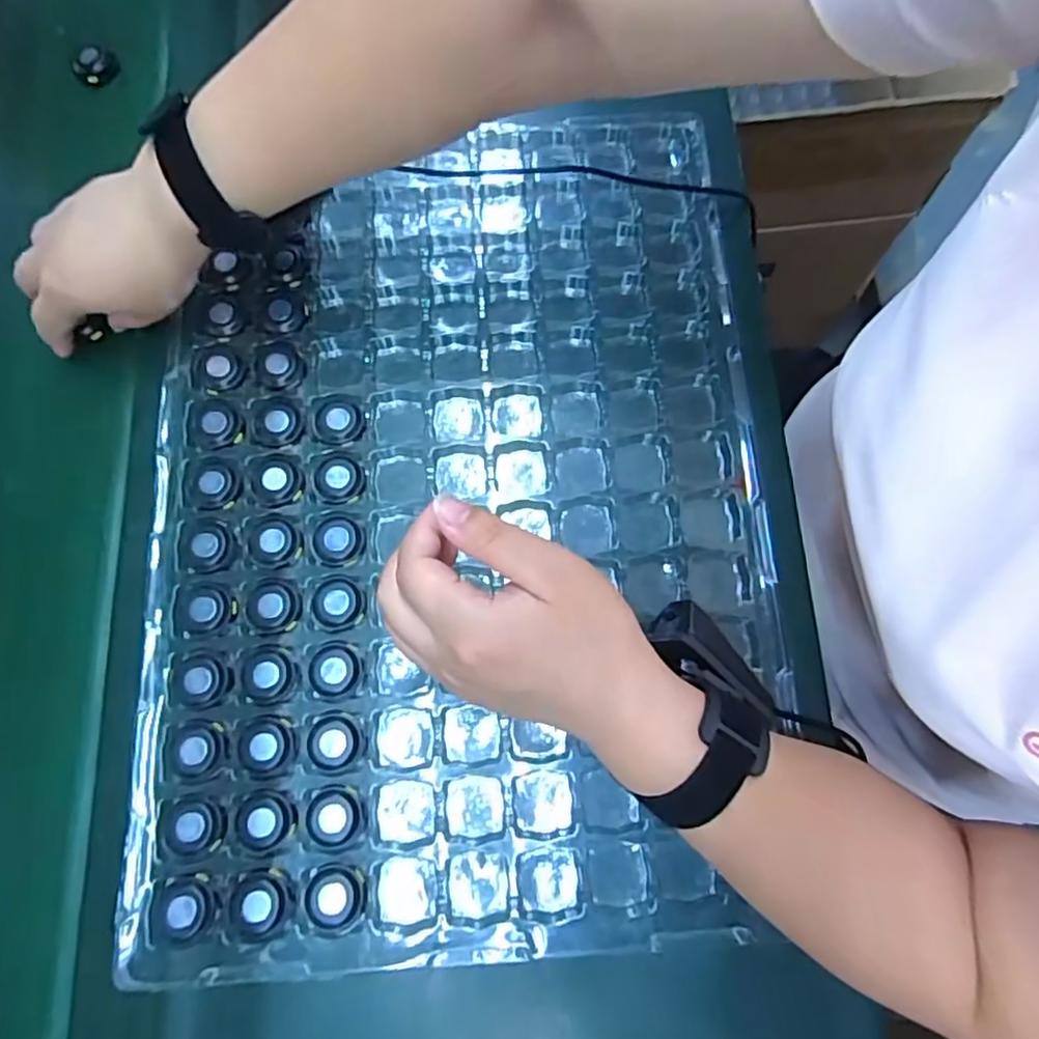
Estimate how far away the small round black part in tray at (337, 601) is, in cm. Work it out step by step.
Edges: (312, 603), (362, 603)
Actual span ≈ 2.8 cm
Span in the image = 362 - 312 = 50 px
Focal length ≈ 660 px
Depth = focal length · actual span / span in the image = 660 · 2.8 / 50 = 37.0 cm
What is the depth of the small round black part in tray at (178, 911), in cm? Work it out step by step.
Edges: (183, 878), (183, 944)
Actual span ≈ 3.2 cm
Span in the image = 944 - 878 = 66 px
Depth = focal length · actual span / span in the image = 660 · 3.2 / 66 = 32.0 cm
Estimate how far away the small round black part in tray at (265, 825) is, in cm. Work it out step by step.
Edges: (264, 792), (264, 851)
Actual span ≈ 3.0 cm
Span in the image = 851 - 792 = 59 px
Depth = focal length · actual span / span in the image = 660 · 3.0 / 59 = 33.6 cm
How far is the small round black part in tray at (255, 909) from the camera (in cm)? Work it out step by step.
Edges: (259, 872), (259, 939)
Actual span ≈ 3.3 cm
Span in the image = 939 - 872 = 67 px
Depth = focal length · actual span / span in the image = 660 · 3.3 / 67 = 32.5 cm
